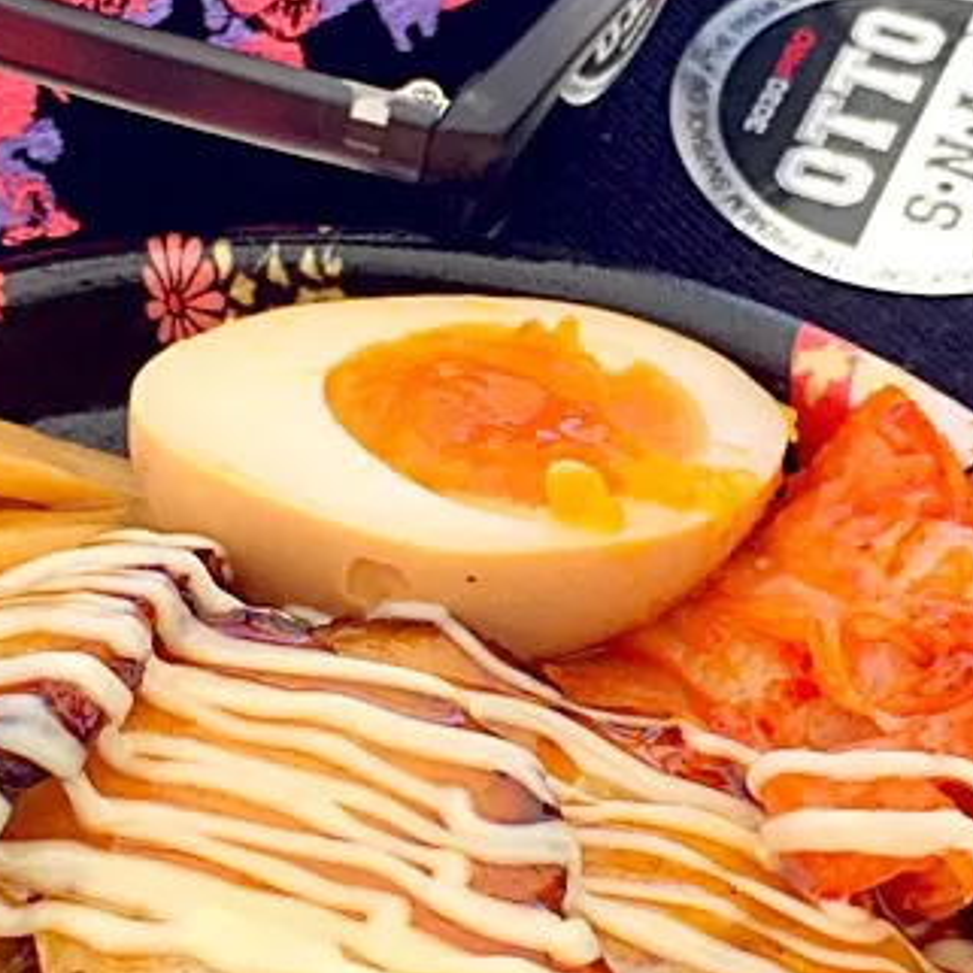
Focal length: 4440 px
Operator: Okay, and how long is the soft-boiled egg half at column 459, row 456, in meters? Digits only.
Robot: 0.05
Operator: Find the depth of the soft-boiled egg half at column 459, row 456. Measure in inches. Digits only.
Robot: 15
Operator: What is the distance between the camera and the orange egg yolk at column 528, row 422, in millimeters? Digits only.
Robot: 381
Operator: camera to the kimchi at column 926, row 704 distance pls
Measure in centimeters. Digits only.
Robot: 36
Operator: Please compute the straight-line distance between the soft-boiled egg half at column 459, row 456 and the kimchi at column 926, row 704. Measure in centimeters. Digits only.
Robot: 5
